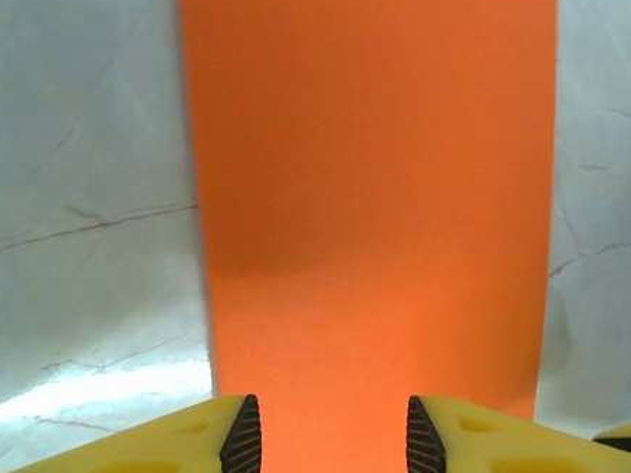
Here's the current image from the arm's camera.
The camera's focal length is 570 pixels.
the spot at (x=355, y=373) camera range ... 141 millimeters
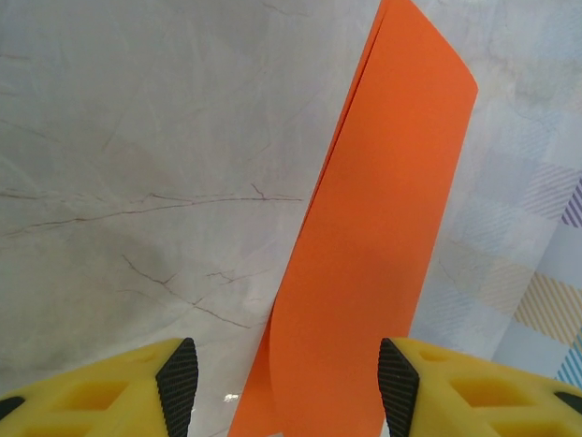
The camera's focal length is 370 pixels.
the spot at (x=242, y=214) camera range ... 114 millimeters
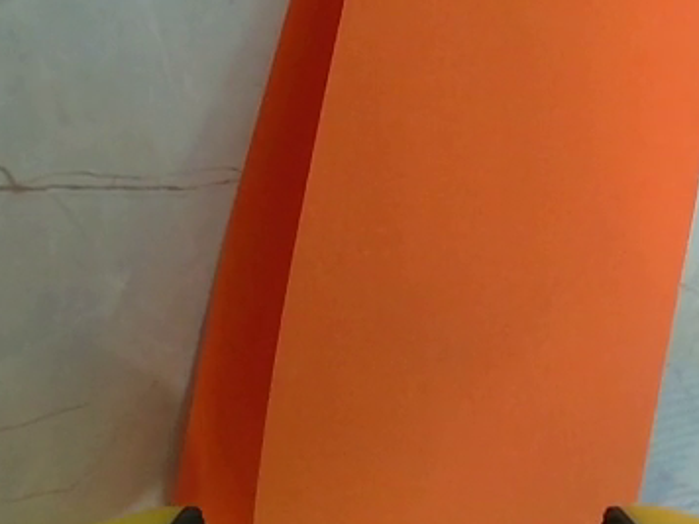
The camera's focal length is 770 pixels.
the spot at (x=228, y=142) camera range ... 88 millimeters
